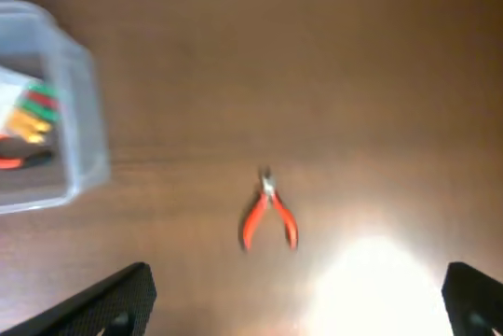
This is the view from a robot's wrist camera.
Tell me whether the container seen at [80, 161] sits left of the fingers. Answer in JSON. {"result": true}
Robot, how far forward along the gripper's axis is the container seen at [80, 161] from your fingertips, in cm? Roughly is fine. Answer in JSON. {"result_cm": 20}
